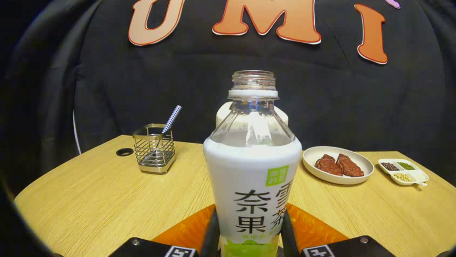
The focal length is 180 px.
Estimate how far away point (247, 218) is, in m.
0.09
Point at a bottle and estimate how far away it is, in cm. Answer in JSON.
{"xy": [252, 146], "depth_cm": 8.2}
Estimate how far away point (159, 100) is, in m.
0.54
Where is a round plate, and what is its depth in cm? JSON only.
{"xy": [314, 152], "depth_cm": 46.2}
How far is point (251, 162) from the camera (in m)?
0.08
